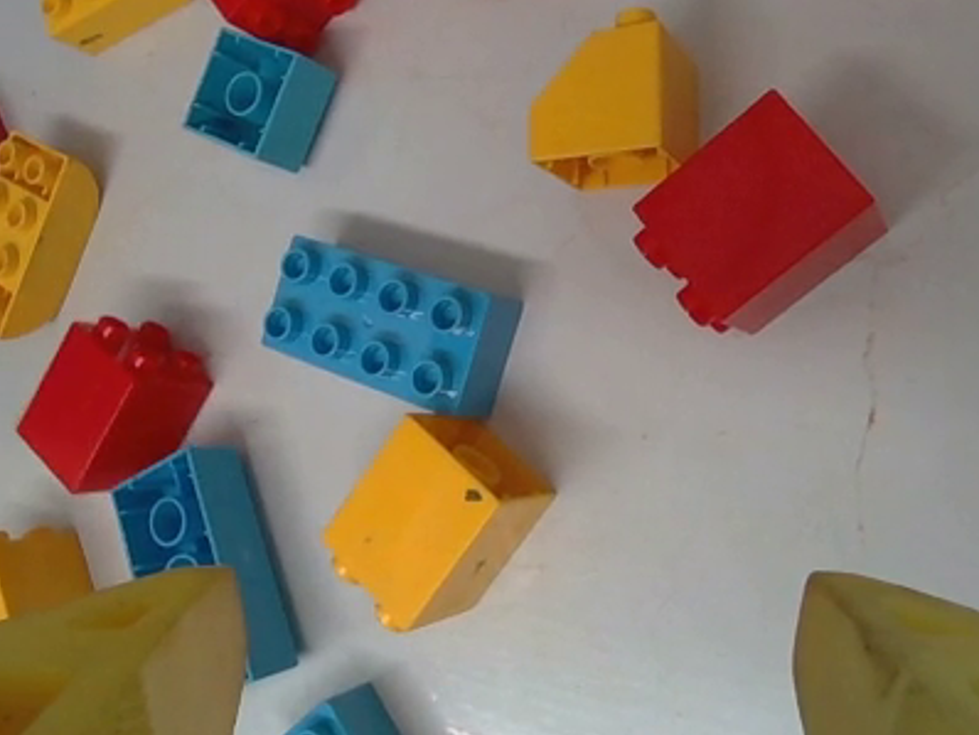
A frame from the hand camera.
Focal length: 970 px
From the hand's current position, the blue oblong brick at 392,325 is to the left.
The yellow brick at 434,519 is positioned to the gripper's left.
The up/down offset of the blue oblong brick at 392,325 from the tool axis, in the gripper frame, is 4.9 centimeters down.
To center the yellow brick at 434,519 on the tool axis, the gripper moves 1.9 centimeters left and 7.4 centimeters down.
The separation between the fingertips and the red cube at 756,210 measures 12.1 centimeters.
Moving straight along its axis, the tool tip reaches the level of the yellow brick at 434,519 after 9.9 centimeters.
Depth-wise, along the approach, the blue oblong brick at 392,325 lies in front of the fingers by 14.3 centimeters.
